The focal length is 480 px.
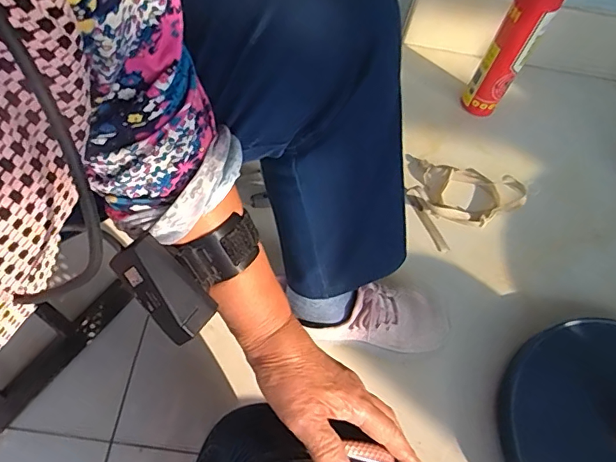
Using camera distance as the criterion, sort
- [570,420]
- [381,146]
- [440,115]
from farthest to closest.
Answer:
1. [440,115]
2. [570,420]
3. [381,146]

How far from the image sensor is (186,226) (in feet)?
1.005

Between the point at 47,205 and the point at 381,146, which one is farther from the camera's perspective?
the point at 381,146

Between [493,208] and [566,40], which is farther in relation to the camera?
[566,40]

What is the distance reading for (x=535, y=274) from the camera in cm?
72.1

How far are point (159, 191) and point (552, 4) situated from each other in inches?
25.22

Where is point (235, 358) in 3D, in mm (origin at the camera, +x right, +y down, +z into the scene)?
(-96, 168, 637)

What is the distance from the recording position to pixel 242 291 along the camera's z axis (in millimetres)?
333

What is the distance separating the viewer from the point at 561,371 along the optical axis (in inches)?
24.71

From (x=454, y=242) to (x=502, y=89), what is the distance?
27.7 centimetres

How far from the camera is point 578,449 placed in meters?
0.579

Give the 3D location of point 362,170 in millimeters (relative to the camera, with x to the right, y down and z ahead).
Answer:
(48, -54, 424)

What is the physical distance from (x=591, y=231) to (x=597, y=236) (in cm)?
1.2

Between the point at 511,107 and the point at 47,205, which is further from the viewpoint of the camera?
the point at 511,107

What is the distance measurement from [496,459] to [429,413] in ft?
0.315

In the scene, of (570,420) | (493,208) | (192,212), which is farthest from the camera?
(493,208)

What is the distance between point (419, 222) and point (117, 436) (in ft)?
1.670

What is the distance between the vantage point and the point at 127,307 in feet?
2.069

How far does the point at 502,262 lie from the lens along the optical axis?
72.9 centimetres

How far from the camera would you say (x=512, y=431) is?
598mm

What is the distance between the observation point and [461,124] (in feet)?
2.830

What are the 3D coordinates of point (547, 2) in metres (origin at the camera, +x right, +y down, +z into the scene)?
(0.334, -0.318, 0.673)

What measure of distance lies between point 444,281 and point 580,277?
0.660 ft
